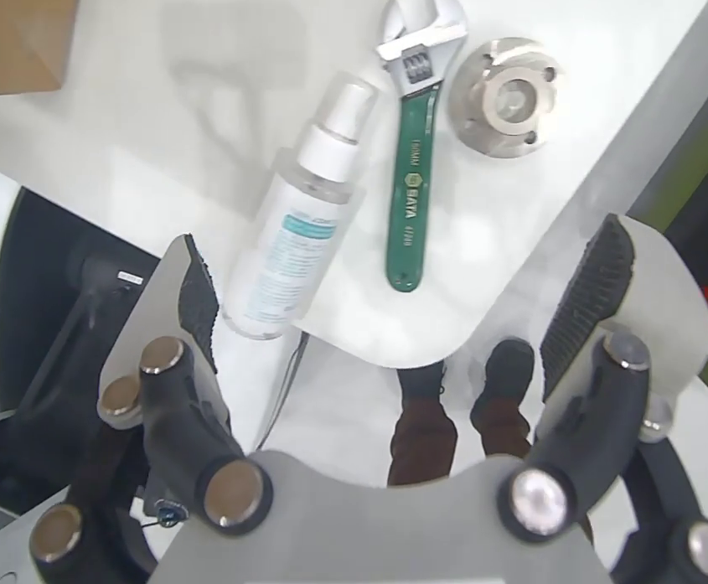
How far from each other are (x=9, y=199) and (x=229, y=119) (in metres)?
0.568

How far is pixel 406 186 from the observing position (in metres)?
0.200

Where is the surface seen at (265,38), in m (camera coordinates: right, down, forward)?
(-0.047, -0.125, 0.186)

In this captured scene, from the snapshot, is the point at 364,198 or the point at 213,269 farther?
the point at 213,269

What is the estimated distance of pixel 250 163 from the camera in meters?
0.218

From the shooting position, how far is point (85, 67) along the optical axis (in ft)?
0.685

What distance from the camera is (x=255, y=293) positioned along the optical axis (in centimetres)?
21.5

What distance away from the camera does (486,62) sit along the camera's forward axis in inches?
6.66

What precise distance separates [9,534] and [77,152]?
460mm

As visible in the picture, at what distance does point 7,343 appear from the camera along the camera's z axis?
0.693 m

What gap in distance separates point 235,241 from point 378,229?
0.085 m

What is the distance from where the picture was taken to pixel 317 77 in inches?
7.50

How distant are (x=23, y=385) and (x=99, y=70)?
2.377 ft

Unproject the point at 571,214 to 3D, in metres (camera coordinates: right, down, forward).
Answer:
(0.453, -0.157, 0.793)

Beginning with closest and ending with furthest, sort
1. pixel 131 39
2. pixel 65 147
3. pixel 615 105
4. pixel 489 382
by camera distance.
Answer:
pixel 615 105 → pixel 131 39 → pixel 65 147 → pixel 489 382

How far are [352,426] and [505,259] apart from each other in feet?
3.207

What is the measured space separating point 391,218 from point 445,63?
0.271 ft

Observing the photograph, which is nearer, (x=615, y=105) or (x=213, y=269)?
(x=615, y=105)

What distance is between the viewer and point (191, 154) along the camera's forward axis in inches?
8.74

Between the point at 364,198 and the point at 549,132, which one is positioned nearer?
the point at 549,132

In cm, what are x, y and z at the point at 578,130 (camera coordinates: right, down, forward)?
(11.0, -7.8, 17.8)

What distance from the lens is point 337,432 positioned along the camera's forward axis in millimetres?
1132

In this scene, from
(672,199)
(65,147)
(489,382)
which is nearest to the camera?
(65,147)
